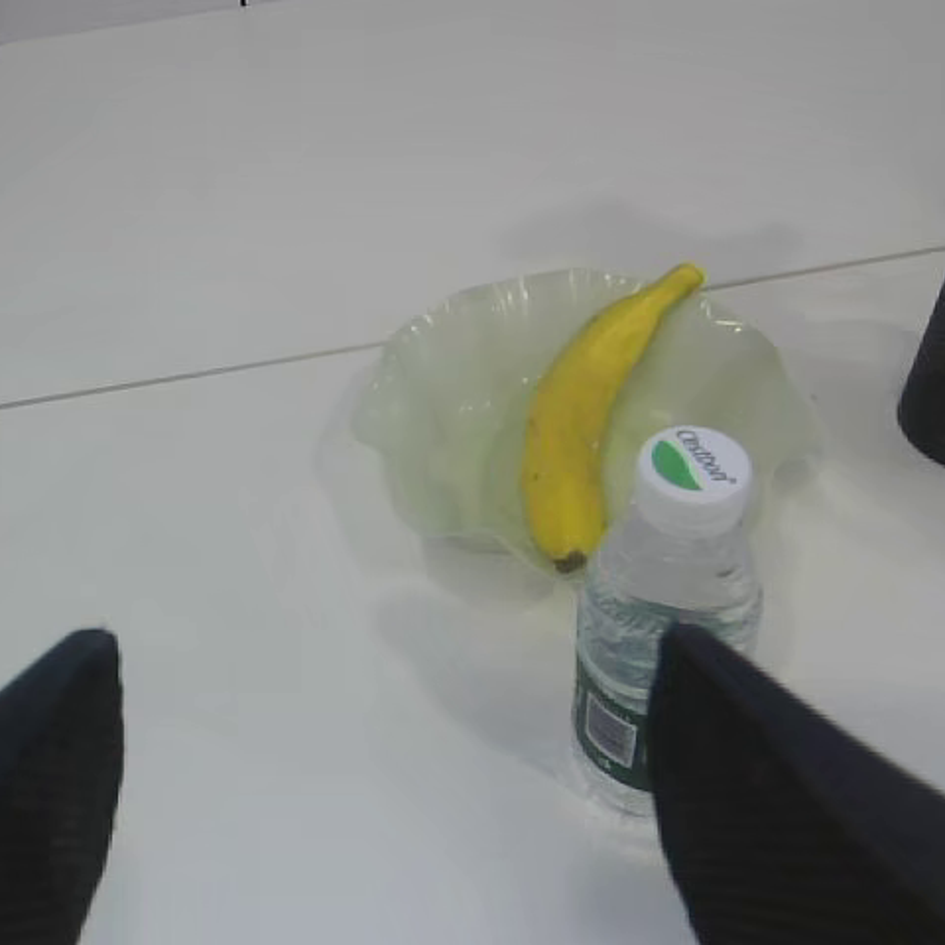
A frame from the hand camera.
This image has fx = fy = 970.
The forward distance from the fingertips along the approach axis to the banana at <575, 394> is 37.6 centimetres.
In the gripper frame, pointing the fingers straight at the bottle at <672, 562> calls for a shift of 8.9 centimetres to the right and 6.7 centimetres down.
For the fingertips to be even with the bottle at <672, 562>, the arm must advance 16.1 centimetres.
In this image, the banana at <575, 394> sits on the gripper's right.
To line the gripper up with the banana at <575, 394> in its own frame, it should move 10.4 centimetres to the right and 8.4 centimetres down.
